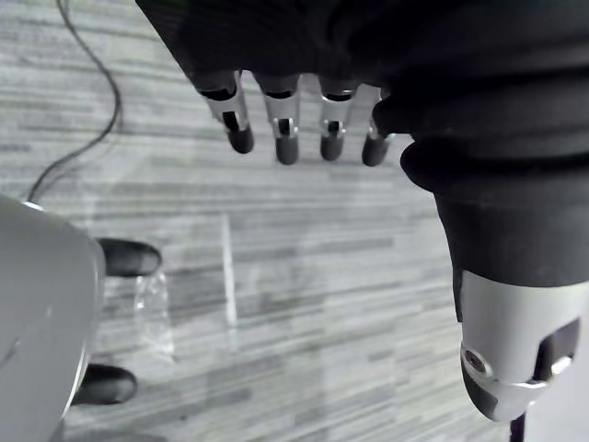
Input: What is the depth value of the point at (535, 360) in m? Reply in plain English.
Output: In camera coordinates, the point at (535, 360) has a depth of 0.073 meters.
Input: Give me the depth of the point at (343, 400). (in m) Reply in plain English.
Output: Judging by eye, the point at (343, 400) is 0.726 meters from the camera.
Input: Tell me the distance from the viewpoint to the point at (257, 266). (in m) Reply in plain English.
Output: From the lens, the point at (257, 266) is about 0.620 meters away.
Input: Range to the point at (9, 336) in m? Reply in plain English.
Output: In this image, the depth of the point at (9, 336) is roughly 0.108 meters.
